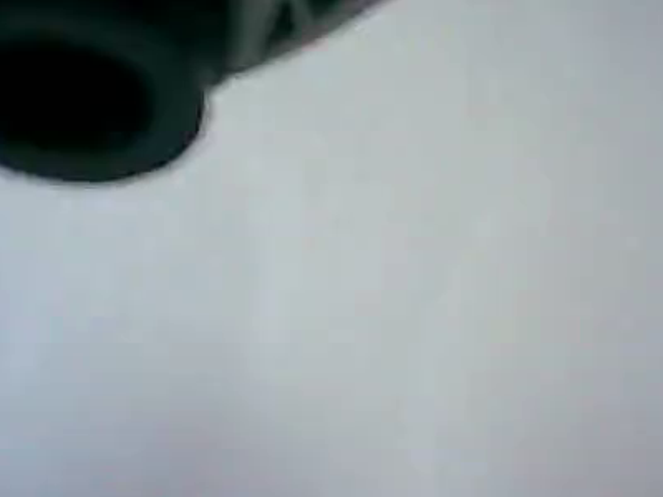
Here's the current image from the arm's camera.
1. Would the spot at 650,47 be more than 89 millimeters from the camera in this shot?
yes
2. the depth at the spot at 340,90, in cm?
17.8 centimeters
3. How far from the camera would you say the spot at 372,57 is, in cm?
17.4 centimeters
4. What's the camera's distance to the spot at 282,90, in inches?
7.1 inches
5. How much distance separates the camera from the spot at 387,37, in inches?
6.8 inches
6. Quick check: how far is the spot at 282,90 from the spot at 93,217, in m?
0.060 meters
